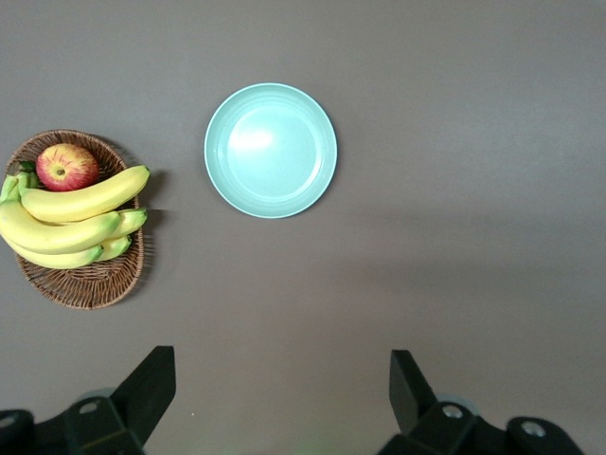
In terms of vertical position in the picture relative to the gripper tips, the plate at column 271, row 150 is further up.
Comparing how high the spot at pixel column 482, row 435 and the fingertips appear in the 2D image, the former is lower.
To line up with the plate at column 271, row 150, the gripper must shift left.
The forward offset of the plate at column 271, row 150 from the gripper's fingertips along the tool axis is 41.7 centimeters.
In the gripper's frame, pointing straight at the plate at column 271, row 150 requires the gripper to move up.
